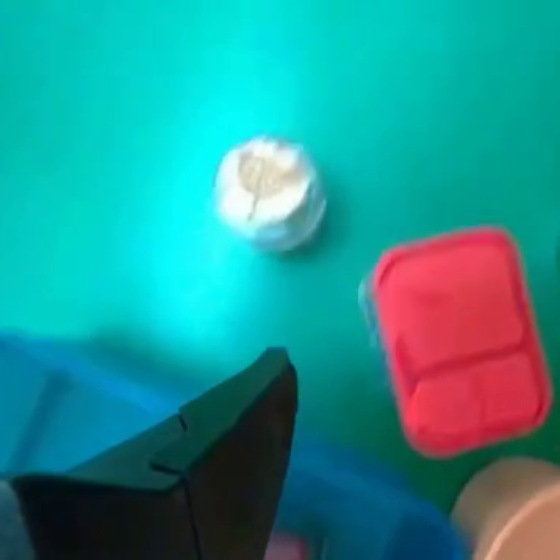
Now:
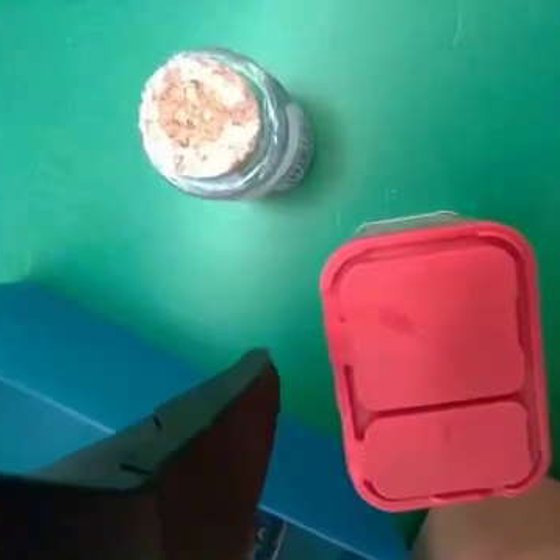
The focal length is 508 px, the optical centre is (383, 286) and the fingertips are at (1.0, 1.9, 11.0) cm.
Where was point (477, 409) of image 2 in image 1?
[495, 362]
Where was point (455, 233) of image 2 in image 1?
[464, 237]
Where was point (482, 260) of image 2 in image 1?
[484, 252]
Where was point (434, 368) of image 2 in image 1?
[459, 331]
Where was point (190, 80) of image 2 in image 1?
[258, 158]
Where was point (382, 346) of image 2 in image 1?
[421, 318]
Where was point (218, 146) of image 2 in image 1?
[278, 201]
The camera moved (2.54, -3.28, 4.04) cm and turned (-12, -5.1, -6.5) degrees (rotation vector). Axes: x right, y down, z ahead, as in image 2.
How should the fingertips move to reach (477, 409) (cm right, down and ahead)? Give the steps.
Match in image 1: (495, 362)
Lens distortion: small
Without the rotation = (495, 362) rotated by (12, 5.1, 6.5) degrees = (538, 271)
Shift in y = 271 - 409 = -138 px
Pixels from centre = 271 - 286 = -15 px
Depth = (focal length * move down - pixels from centre * move ahead) / shift = (508 * (-3.28) - (-15) * 4.04) / (-138) = (-1666.24 - (-60.6)) / (-138) = -1605.64 / (-138) = 11.6 cm
Right of the camera = (x - centre x) * depth / focal length = (477 - 383) * 11.6 / 508 = 2.1 cm
Down from the camera = (y - centre y) * depth / focal length = (409 - 286) * 11.6 / 508 = 2.8 cm
Offset = (right, down, depth) - fingertips = (2.1, 2.8, 11.6) - (1.0, 1.9, 11.0) = (1.1, 0.9, 0.6) cm
Would the fingertips close on that exact spot? maybe
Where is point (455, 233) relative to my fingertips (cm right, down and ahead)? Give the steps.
Match in image 1: (464, 237)
Lens distortion: small
Without the rotation = (464, 237) rotated by (12, 5.1, 6.5) degrees = (527, 137)
Shift in y = 137 - 233 = -96 px
Pixels from centre = 137 - 286 = -149 px
Depth = (focal length * move down - pixels from centre * move ahead) / shift = (508 * (-3.28) - (-149) * 4.04) / (-96) = (-1666.24 - (-601.96)) / (-96) = -1064.28 / (-96) = 11.1 cm
Right of the camera = (x - centre x) * depth / focal length = (455 - 383) * 11.1 / 508 = 1.6 cm
Down from the camera = (y - centre y) * depth / focal length = (233 - 286) * 11.1 / 508 = -1.2 cm
Offset = (right, down, depth) - fingertips = (1.6, -1.2, 11.1) - (1.0, 1.9, 11.0) = (0.6, -3.1, 0.1) cm
Would the fingertips close on that exact spot? no
